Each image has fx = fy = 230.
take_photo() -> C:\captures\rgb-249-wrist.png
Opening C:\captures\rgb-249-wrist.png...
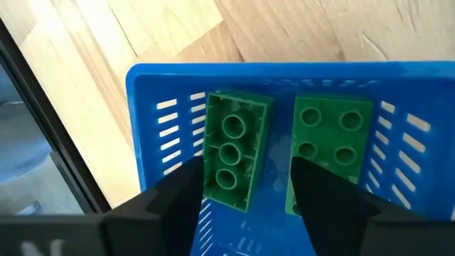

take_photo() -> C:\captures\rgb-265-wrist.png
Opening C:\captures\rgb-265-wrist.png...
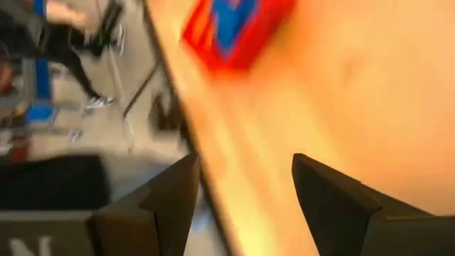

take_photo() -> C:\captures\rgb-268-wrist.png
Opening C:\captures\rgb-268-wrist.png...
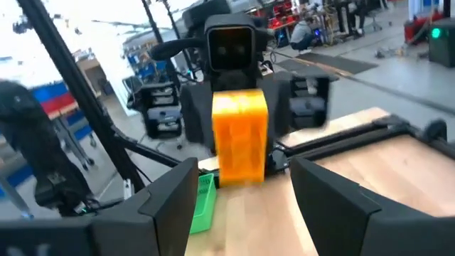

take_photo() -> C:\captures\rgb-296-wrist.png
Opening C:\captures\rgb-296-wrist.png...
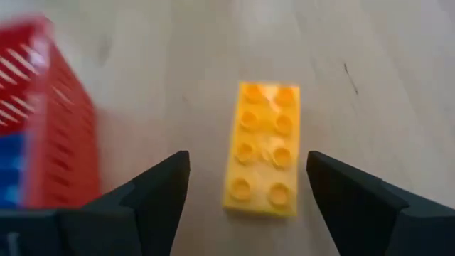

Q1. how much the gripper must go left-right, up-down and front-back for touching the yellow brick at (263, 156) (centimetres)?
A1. right 0.6cm, up 0.8cm and back 0.6cm

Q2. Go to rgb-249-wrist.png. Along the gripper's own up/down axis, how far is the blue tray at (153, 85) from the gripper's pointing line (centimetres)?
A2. up 3.7cm

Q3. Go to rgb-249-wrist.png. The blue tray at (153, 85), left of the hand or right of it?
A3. left

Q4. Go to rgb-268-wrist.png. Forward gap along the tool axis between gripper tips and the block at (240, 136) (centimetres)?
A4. ~1.9cm

